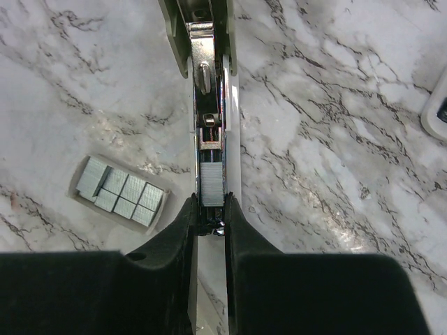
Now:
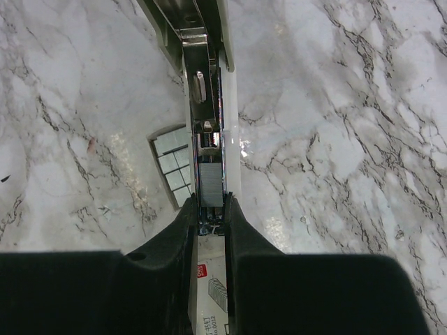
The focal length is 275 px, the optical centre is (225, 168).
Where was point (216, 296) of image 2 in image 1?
hidden
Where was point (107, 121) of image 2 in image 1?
[20, 170]
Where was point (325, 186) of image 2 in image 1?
[265, 166]
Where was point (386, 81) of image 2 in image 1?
[302, 19]
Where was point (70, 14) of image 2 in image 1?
out of view
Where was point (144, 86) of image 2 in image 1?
[43, 121]
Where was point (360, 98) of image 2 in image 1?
[276, 51]
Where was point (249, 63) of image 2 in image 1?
[141, 56]
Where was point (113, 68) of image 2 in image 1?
[5, 113]
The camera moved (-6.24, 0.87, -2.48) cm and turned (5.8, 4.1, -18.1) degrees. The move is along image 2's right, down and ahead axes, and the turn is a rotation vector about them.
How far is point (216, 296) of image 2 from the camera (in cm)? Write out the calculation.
Match in image 1: hidden, so can't triangulate
Depth ≈ 17.4 cm
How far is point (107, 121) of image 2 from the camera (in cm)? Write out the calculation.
Match in image 1: (20, 170)
Lens distortion: small
Corrected for the turn = (20, 170) rotated by (-5.8, -4.1, 18.1) degrees = (-5, 128)
Disparity in x = -5 − 107 = -112 px
Pixels from centre = -5 − 225 = -230 px
Depth = (focal length × move right − pixels from centre × move ahead) ÷ disparity = (275 × (-6.24) − (-230) × (-2.48)) ÷ (-112) = (-1716 − 570.4) ÷ (-112) = -2286.4 ÷ (-112) = 20.4 cm
